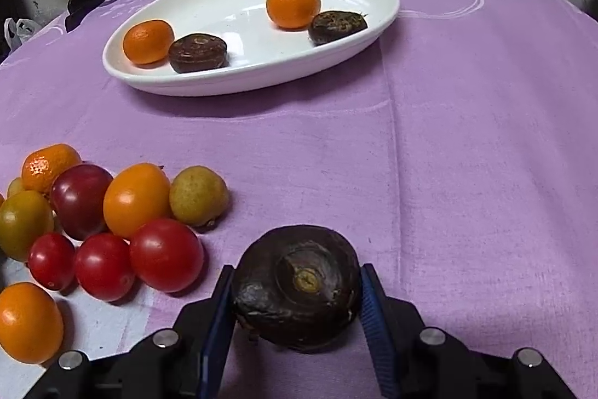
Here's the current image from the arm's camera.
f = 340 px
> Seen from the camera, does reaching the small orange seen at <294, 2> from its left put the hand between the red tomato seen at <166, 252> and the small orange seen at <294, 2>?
yes
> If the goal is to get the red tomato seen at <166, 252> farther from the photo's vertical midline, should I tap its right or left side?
right
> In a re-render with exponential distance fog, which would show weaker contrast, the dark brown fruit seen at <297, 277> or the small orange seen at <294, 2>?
the small orange
